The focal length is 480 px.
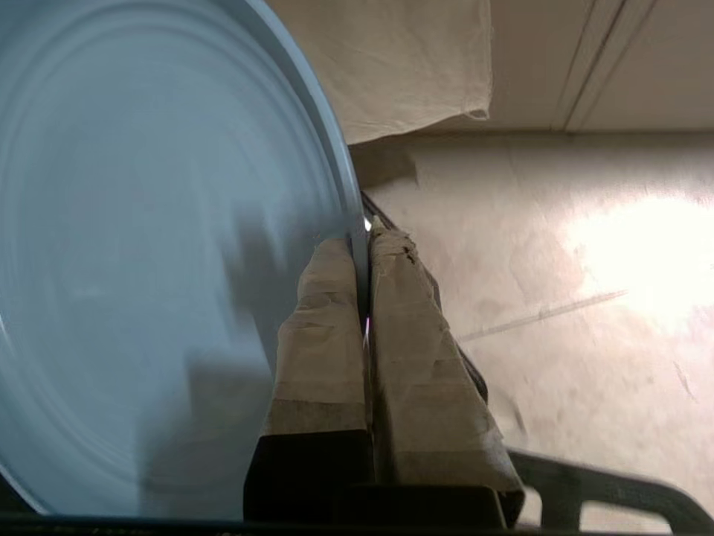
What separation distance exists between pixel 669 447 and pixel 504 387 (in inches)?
7.69

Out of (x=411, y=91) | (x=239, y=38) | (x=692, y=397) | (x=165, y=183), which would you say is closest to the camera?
(x=239, y=38)

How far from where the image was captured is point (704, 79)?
1.363ft

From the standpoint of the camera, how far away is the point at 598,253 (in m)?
0.62

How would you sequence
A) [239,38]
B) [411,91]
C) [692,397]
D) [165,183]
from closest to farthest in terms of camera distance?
1. [239,38]
2. [165,183]
3. [411,91]
4. [692,397]

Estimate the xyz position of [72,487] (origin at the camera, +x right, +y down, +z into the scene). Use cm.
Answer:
(-10.9, 8.4, 17.5)

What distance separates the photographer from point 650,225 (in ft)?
1.98

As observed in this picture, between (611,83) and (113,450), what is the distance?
461mm

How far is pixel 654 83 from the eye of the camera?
1.395ft

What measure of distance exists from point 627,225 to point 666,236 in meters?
0.04

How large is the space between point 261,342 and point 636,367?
58.8 centimetres

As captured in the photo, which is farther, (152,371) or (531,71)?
(531,71)

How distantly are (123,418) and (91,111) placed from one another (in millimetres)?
117

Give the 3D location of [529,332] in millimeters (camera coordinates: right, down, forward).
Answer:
(225, 84, 643)

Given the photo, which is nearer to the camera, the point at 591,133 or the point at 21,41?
the point at 21,41

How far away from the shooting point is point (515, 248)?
647 mm

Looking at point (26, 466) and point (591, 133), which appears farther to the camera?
point (591, 133)

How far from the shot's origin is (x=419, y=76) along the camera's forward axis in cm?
35.1

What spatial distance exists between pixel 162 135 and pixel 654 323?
62.4 cm

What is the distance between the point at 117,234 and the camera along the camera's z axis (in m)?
0.18

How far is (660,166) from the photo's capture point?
1.959 feet

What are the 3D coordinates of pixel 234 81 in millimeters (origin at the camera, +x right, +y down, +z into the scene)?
(-37, -57, 144)

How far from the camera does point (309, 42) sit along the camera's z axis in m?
0.31
